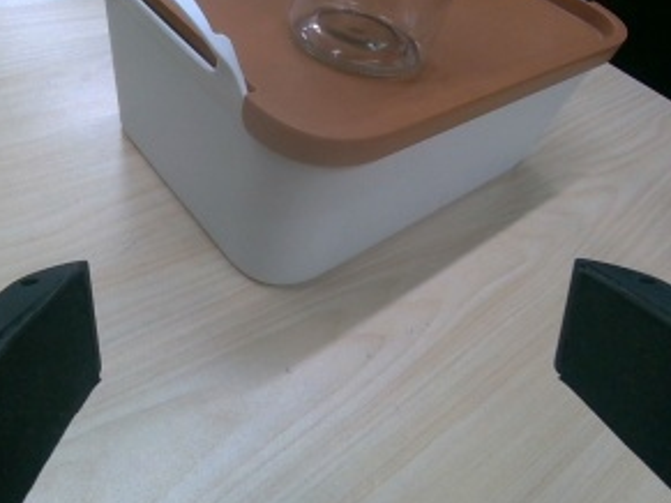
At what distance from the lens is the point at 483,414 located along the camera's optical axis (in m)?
0.23

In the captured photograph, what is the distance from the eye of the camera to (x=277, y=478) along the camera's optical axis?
0.608 feet

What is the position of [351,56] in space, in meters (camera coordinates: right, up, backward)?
(0.006, 0.080, -0.207)

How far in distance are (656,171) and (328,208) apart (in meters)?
0.32

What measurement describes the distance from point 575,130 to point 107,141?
1.159 feet

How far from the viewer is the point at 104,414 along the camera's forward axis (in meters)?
0.18

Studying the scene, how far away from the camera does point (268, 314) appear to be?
23.0 cm

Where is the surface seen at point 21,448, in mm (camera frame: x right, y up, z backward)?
(-44, -28, -65)

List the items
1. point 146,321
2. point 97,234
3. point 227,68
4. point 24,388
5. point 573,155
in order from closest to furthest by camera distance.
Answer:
point 24,388 < point 227,68 < point 146,321 < point 97,234 < point 573,155

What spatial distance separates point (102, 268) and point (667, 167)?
0.42 metres

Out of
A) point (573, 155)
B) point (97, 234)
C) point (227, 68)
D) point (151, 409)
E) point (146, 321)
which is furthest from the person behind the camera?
point (573, 155)

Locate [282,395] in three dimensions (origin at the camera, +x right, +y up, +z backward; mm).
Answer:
(-22, -60, -207)

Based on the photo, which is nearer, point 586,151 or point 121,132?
point 121,132

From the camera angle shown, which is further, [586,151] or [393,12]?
[586,151]

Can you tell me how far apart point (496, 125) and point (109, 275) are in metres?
0.21

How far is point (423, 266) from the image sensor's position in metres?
0.28

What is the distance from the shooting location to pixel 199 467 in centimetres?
18.0

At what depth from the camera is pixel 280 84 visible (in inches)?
7.51

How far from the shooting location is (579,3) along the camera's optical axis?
0.31m

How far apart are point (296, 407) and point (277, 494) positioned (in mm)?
35

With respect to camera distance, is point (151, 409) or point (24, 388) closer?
point (24, 388)

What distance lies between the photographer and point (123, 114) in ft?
0.87

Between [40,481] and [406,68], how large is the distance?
212 millimetres
